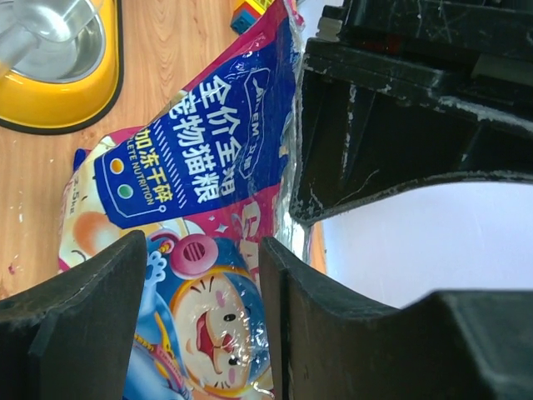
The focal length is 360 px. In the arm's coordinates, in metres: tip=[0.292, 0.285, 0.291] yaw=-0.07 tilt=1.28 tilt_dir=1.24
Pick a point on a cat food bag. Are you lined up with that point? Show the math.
Cat food bag: at (176, 178)
Where the gripper would land if it went straight down: (34, 281)
Offset right in the picture: about 0.043 m
Offset up in the picture: about 0.063 m
Picture right, in the arm's axes = (cos(yaw), sin(yaw)) = (cos(-0.07), sin(-0.07)) = (0.998, -0.070)
Picture up, in the arm's axes = (-sin(yaw), cos(yaw)) = (0.070, 0.998)
Move = offset right * picture right + offset up * picture up = 0.043 * (0.998, -0.070) + 0.063 * (0.070, 0.998) = (0.047, 0.060) m
Goal = tip + move = (0.292, 0.285) + (0.047, 0.060) = (0.339, 0.345) m
Distance to move = sqrt(0.047^2 + 0.060^2) = 0.076 m
Lined up (within 0.02 m)? 0.076 >= 0.02, so no
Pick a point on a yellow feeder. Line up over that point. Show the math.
Yellow feeder: at (56, 93)
Where the gripper would land if it went straight down: (34, 281)
Offset right in the picture: about -0.014 m, after correcting for the viewing angle (in raw pixels, the point is right of the landing spot)
Offset up in the picture: about 0.186 m
Picture right, in the arm's axes = (cos(yaw), sin(yaw)) = (cos(-0.07), sin(-0.07)) = (0.998, -0.070)
Picture up, in the arm's axes = (-sin(yaw), cos(yaw)) = (0.070, 0.998)
Move = offset right * picture right + offset up * picture up = -0.014 * (0.998, -0.070) + 0.186 * (0.070, 0.998) = (-0.001, 0.187) m
Goal = tip + move = (0.292, 0.285) + (-0.001, 0.187) = (0.291, 0.472) m
Distance to move = sqrt((-0.001)^2 + 0.187^2) = 0.187 m
Lined up before moving (within 0.02 m)? 0.187 >= 0.02, so no
